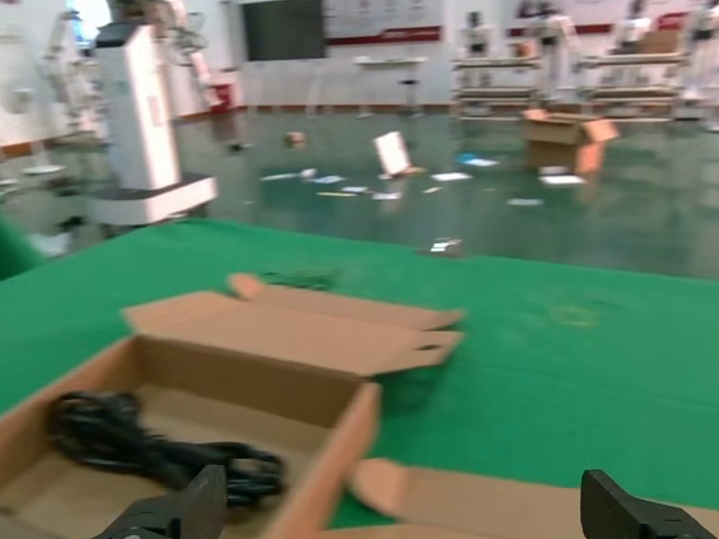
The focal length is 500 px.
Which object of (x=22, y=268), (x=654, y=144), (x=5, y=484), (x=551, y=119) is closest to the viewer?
(x=5, y=484)

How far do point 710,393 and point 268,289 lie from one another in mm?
494

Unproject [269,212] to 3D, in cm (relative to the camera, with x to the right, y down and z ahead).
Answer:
(-64.8, -41.5, 363.6)

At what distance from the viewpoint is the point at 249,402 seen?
17.41 inches

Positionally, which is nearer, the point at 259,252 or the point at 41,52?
the point at 259,252

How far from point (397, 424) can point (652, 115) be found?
5.895 metres

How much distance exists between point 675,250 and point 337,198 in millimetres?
2277

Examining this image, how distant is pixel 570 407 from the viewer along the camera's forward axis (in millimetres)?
422

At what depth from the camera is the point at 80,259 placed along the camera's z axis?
79.8 cm

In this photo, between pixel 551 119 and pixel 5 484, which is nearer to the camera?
pixel 5 484

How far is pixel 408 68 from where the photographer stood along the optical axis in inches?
244.51

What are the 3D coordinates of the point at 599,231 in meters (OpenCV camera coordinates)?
(1.467, -0.234, 2.996)

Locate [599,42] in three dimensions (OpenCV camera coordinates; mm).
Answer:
(2625, -2481, 5324)

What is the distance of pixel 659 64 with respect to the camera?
4978 millimetres

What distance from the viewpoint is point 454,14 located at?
19.062 ft

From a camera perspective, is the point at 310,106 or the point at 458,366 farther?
the point at 310,106

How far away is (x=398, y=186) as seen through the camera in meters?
4.007

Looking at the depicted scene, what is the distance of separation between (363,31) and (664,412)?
21.701 ft

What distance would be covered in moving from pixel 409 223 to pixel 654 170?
228.9 centimetres

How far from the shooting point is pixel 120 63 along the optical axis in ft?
9.314

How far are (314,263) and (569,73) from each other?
18.386 ft

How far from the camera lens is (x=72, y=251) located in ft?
9.992

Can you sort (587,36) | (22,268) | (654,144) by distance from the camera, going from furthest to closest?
(587,36), (654,144), (22,268)
